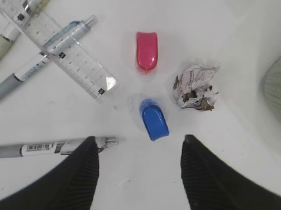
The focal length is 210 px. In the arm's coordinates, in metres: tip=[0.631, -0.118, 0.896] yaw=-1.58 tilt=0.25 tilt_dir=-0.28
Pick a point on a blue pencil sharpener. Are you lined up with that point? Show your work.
Blue pencil sharpener: pixel (153, 120)
Spot straight below the gripper: (130, 102)
Gap right in the picture ≈ 0.019 m
Gap up in the picture ≈ -0.008 m
Picture right, in the arm's axes = (cos(yaw), sin(yaw)) = (cos(-1.58), sin(-1.58)) = (-0.009, -1.000)
Picture up, in the arm's axes = (-sin(yaw), cos(yaw)) = (1.000, -0.009)
Move = gap right × picture right + gap up × picture up = 0.019 × (-0.009, -1.000) + (-0.008) × (1.000, -0.009) = (-0.008, -0.019) m
Goal = tip + move = (0.631, -0.118) + (-0.008, -0.019) = (0.623, -0.137) m
Length of the move = √((-0.008)² + (-0.019)²) = 0.021 m
Lined up (within 0.02 m)? 0.021 ≥ 0.02, so no
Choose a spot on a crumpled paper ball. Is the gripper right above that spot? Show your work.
Crumpled paper ball: pixel (195, 86)
Spot straight below the gripper: (130, 102)
Gap right in the picture ≈ 0.057 m
Gap up in the picture ≈ 0.022 m
Picture right, in the arm's axes = (cos(yaw), sin(yaw)) = (cos(-1.58), sin(-1.58)) = (-0.009, -1.000)
Picture up, in the arm's axes = (-sin(yaw), cos(yaw)) = (1.000, -0.009)
Move = gap right × picture right + gap up × picture up = 0.057 × (-0.009, -1.000) + 0.022 × (1.000, -0.009) = (0.021, -0.057) m
Goal = tip + move = (0.631, -0.118) + (0.021, -0.057) = (0.652, -0.175) m
Length of the move = √(0.021² + (-0.057)²) = 0.061 m
Lined up (within 0.02 m)? 0.061 ≥ 0.02, so no
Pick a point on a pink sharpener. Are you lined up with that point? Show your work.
Pink sharpener: pixel (146, 50)
Spot straight below the gripper: (130, 102)
Gap right in the picture ≈ 0.014 m
Gap up in the picture ≈ 0.052 m
Picture right, in the arm's axes = (cos(yaw), sin(yaw)) = (cos(-1.58), sin(-1.58)) = (-0.009, -1.000)
Picture up, in the arm's axes = (-sin(yaw), cos(yaw)) = (1.000, -0.009)
Move = gap right × picture right + gap up × picture up = 0.014 × (-0.009, -1.000) + 0.052 × (1.000, -0.009) = (0.052, -0.014) m
Goal = tip + move = (0.631, -0.118) + (0.052, -0.014) = (0.683, -0.132) m
Length of the move = √(0.052² + (-0.014)²) = 0.054 m
Lined up (within 0.02 m)? 0.054 ≥ 0.02, so no
